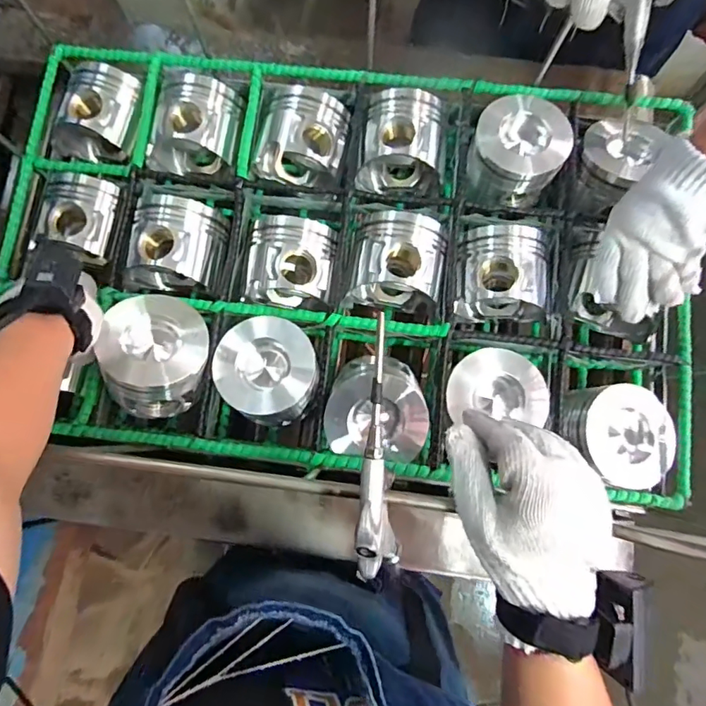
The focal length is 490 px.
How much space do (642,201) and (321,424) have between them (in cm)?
39.9

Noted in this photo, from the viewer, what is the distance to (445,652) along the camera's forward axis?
23.95 inches

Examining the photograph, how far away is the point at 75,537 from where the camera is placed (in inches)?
41.94

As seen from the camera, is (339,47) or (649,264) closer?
(649,264)

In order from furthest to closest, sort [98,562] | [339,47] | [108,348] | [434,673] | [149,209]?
[98,562]
[339,47]
[149,209]
[108,348]
[434,673]

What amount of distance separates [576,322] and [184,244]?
50.0 centimetres

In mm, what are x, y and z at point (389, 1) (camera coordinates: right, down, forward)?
(59, -562, 781)

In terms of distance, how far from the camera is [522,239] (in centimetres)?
57.1

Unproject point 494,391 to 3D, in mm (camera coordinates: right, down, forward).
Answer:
(159, 42, 555)

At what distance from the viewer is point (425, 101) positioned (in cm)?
60.1

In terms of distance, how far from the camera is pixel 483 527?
32.6cm

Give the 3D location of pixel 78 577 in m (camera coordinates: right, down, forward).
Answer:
(-0.623, 0.510, 1.120)

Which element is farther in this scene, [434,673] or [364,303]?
[364,303]

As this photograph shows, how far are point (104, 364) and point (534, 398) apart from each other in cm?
46.3

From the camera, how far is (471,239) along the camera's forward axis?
57.0 cm

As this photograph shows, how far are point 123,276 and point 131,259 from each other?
0.124 feet

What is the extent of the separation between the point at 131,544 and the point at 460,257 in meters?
1.088

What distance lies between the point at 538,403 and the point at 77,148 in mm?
669

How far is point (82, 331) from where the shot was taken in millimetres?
440

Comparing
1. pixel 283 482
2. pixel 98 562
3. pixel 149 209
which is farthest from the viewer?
pixel 98 562

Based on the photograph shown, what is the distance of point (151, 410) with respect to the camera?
1.785 ft

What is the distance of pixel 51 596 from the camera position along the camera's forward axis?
39.67 inches
